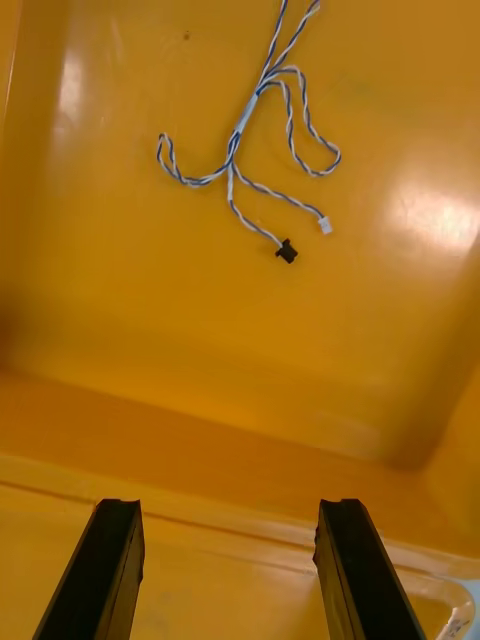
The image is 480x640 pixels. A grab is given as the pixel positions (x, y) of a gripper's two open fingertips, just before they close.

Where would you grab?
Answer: [[265, 263], [292, 227]]

